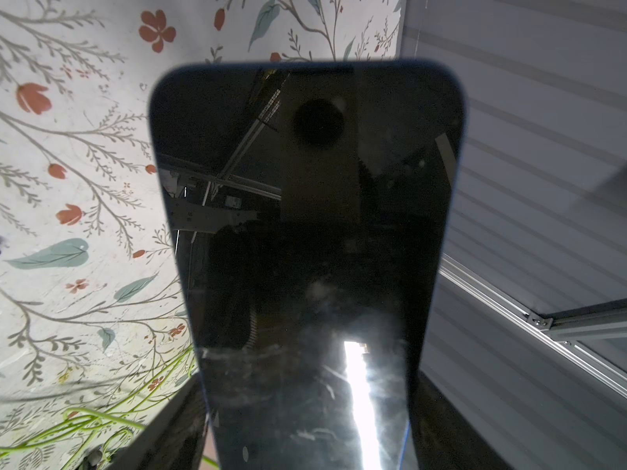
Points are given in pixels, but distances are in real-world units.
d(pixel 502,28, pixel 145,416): 56 centimetres.
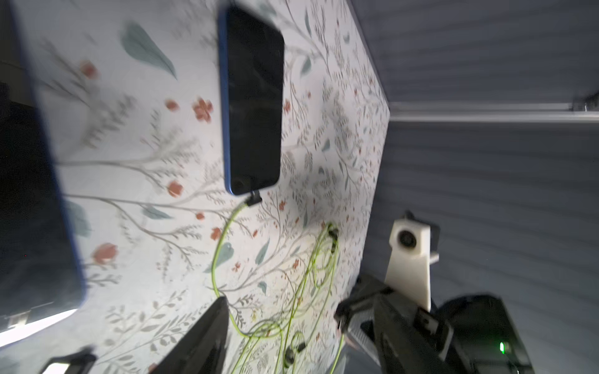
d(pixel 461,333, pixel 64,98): 37 centimetres.
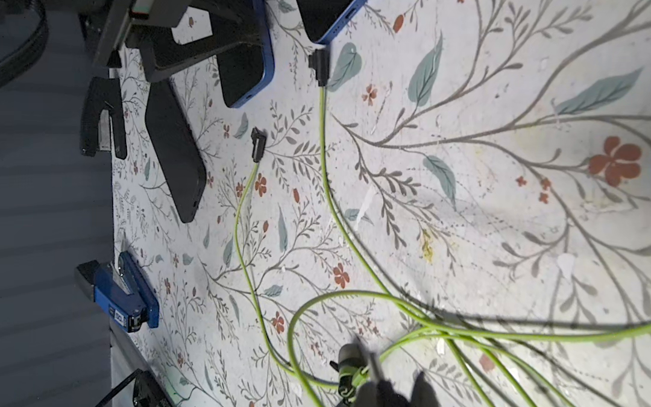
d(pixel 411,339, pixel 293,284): 11 centimetres.
